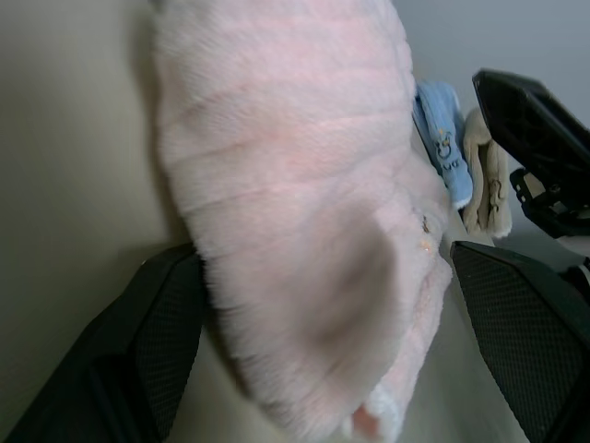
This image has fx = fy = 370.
From the viewpoint of this photo, the surface at (183, 261) is 7.4 cm away.
The extra depth of the surface at (410, 363) over the surface at (83, 171) is 3.1 cm.
The distance between the lens and the surface at (519, 87) is 15.0 cm.
Relative to the camera, the surface at (141, 353) sits at a depth of 6.0 cm.
The estimated distance from the surface at (246, 423) to the surface at (183, 261) is 4.2 cm.
Looking through the camera, the surface at (246, 423) is about 8.5 cm away.
The surface at (106, 173) sits 7.9 cm from the camera.
In the real scene, the surface at (410, 363) and the surface at (106, 173) are separated by 9.6 cm, point to point.
